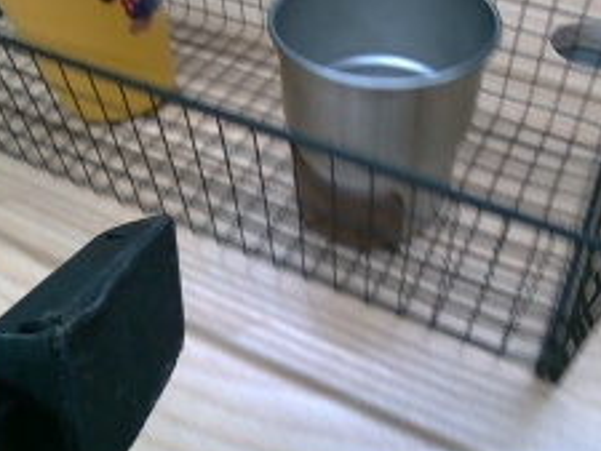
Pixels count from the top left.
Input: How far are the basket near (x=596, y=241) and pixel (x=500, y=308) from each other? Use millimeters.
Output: Around 85 millimeters.
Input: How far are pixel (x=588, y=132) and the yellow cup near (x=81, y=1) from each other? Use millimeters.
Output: Around 239 millimeters.
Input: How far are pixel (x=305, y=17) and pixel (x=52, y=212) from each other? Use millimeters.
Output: Around 139 millimeters.
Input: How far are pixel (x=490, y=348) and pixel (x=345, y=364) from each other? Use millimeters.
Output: Around 53 millimeters.
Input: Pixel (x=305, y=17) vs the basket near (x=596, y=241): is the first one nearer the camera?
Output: No.
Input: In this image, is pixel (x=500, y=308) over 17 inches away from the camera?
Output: No.
